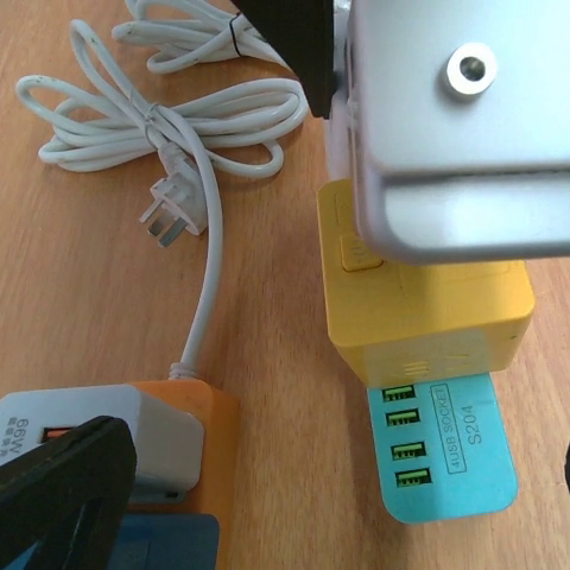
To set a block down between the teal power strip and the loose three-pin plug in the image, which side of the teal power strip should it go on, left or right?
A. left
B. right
A
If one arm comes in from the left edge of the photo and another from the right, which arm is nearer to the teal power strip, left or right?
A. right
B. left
A
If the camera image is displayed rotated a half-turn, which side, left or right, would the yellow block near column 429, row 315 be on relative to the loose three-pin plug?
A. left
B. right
A
